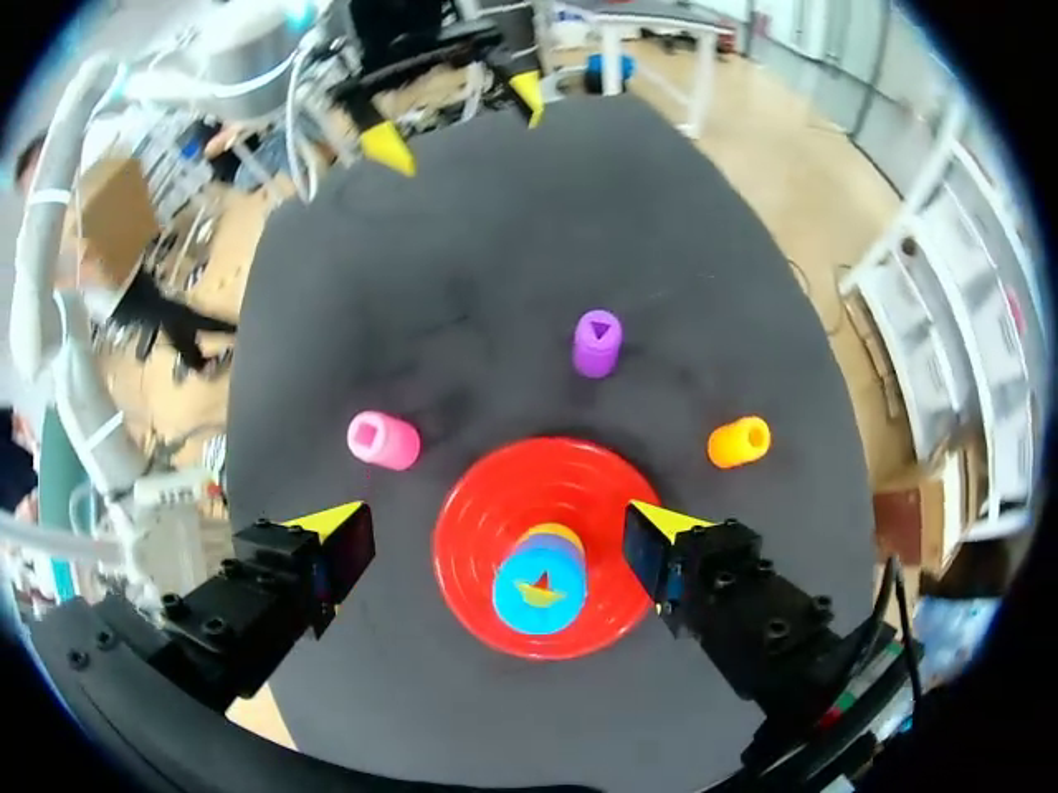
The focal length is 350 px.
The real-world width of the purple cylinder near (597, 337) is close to 1.2 inches.
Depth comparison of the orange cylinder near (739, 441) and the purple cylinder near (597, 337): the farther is the purple cylinder.
